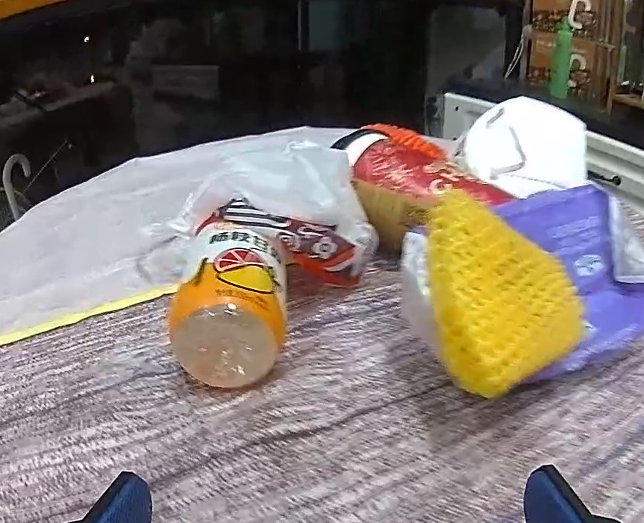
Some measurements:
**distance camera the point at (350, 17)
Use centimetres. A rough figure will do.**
The point at (350, 17) has a depth from the camera of 161 cm.

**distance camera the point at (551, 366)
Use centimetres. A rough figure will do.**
The point at (551, 366) has a depth from the camera of 19 cm.

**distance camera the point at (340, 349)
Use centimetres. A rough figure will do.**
The point at (340, 349) has a depth from the camera of 26 cm.

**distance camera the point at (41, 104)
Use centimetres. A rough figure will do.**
The point at (41, 104) has a depth from the camera of 133 cm.

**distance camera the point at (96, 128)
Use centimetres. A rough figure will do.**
The point at (96, 128) has a depth from the camera of 158 cm.

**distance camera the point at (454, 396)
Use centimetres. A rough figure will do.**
The point at (454, 396) has a depth from the camera of 22 cm.

